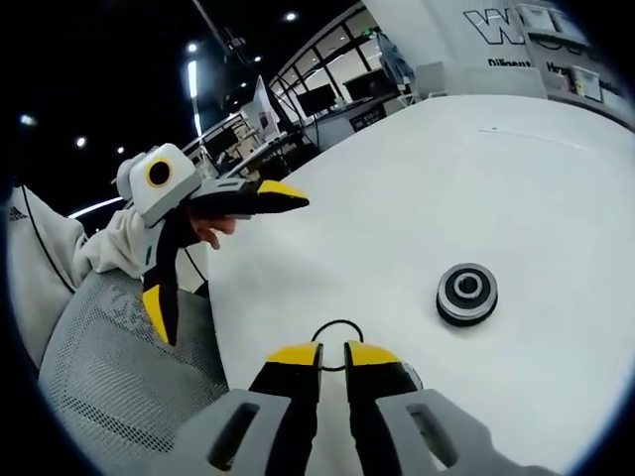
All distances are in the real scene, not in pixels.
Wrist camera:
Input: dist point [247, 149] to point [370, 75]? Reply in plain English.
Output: The 3D distance between point [247, 149] and point [370, 75] comes to 3055 mm.
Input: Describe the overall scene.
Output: A wide-angle view looks over a white table in an office-like room, with a small round metal and black part and a thin black ring on it. Gripper fingers reach in from the bottom, and a person on the left holds another similar gripper. Desks with monitors, ceiling lights and a wall with large lettering are in the background.
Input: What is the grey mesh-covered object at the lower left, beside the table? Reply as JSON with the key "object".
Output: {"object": "chair"}
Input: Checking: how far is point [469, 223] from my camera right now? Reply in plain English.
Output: Looking through the camera, point [469, 223] is about 165 mm away.
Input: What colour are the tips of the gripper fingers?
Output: Yellow and black
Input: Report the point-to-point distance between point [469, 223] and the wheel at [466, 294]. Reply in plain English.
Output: The segment joining point [469, 223] and the wheel at [466, 294] has a length of 91 mm.
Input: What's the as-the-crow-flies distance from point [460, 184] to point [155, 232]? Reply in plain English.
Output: The Euclidean distance from point [460, 184] to point [155, 232] measures 340 mm.
